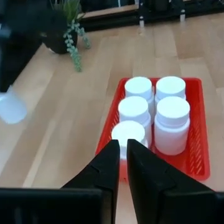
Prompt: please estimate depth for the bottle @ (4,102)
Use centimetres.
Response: ~27.6 centimetres.

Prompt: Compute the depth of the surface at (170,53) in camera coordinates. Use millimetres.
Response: ~448 millimetres.

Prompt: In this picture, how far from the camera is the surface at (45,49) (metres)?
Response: ~0.581 metres.

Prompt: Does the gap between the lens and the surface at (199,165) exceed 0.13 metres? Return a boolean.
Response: True

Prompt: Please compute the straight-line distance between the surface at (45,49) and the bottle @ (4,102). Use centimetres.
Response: ~35.2 centimetres.

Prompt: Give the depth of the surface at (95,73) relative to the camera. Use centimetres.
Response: ~44.5 centimetres.

